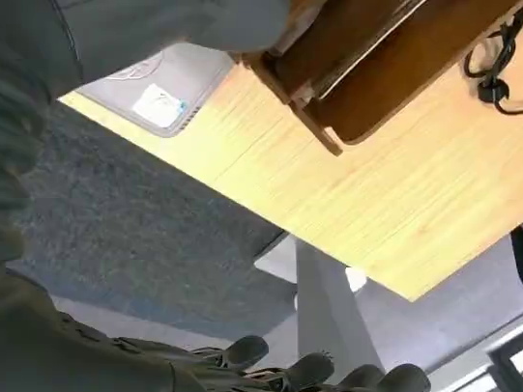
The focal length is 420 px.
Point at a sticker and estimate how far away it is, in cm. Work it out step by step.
Position in the image: (158, 105)
Edge pixels: (141, 96), (177, 118)
Apparent size = sqrt((177 - 141)**2 + (118 - 96)**2) = 42 px
Physical size ~ 2.5 cm
Distance = focal length * physical size / apparent size = 420 * 2.5 / 42 = 25.0 cm
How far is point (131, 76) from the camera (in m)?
0.250
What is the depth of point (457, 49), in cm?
18.3
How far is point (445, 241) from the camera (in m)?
0.550
